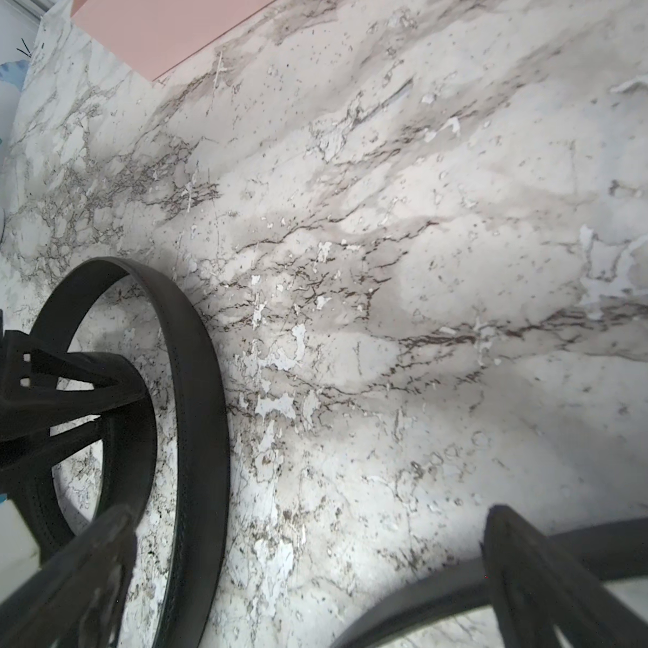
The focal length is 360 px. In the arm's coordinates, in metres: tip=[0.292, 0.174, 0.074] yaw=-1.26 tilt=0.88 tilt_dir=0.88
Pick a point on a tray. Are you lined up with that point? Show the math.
Tray: at (160, 28)
Where the gripper would land if lowered straight down: (394, 488)
Error right in the image ~ -0.152 m
Error up in the image ~ 0.294 m
Image right, in the arm's axes = (cos(yaw), sin(yaw)) = (cos(-1.26), sin(-1.26)) = (0.306, -0.952)
Image up, in the arm's axes = (-sin(yaw), cos(yaw)) = (0.952, 0.306)
Move = error right * image right + error up * image up = -0.152 * (0.306, -0.952) + 0.294 * (0.952, 0.306) = (0.233, 0.235) m
New position = tip + move = (0.292, 0.174) + (0.233, 0.235) = (0.525, 0.409) m
Length of the move = sqrt(0.233**2 + 0.235**2) = 0.331 m
Lined up (within 0.02 m)? 0.331 >= 0.02, so no
